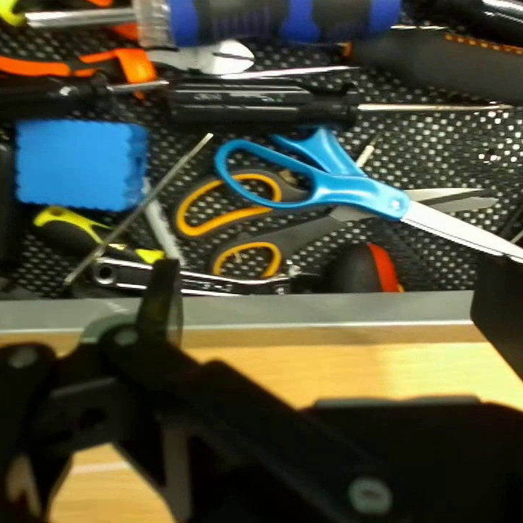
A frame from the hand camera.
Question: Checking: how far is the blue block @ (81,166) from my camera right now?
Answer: 29.2 cm

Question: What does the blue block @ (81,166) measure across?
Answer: 4.9 cm

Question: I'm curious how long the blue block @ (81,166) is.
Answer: 7.1 cm

